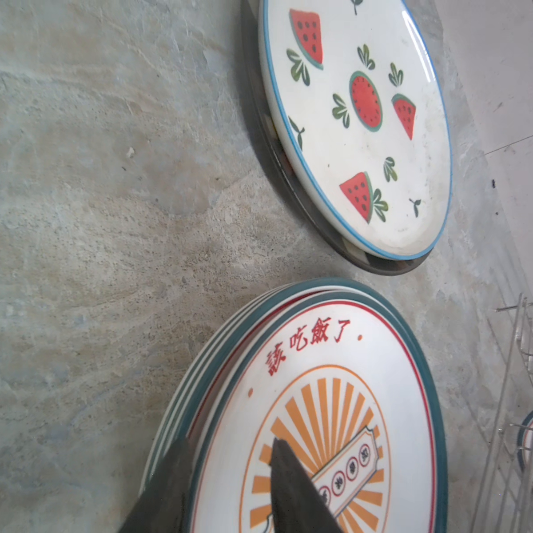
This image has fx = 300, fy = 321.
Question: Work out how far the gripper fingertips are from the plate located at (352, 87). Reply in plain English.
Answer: Looks like 0.230 m.

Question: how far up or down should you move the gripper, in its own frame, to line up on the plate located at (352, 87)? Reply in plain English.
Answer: Move the gripper 0.110 m up.

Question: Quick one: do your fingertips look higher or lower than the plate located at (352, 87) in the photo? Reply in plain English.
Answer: In the photo, the fingertips appear lower than the plate located at (352, 87).

